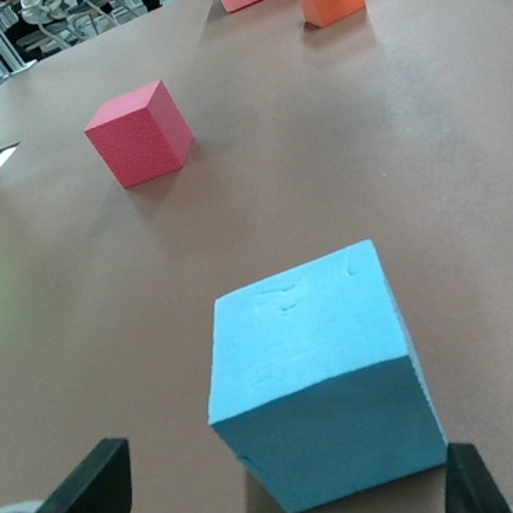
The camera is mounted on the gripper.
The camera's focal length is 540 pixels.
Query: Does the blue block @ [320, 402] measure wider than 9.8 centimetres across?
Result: No
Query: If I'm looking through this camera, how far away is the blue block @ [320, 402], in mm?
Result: ~158 millimetres
